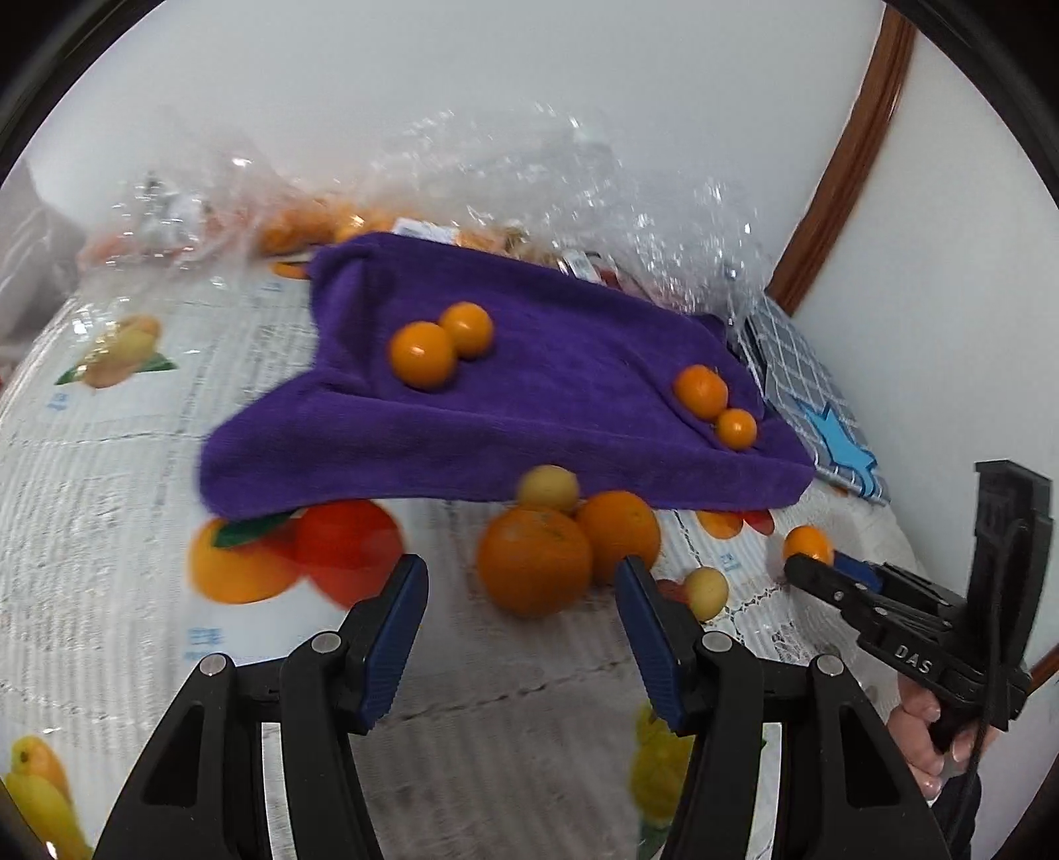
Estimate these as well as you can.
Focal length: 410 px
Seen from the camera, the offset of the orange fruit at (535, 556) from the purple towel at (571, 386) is 3 centimeters left, 8 centimeters down and 12 centimeters back.
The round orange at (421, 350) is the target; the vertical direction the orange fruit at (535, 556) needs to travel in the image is up.
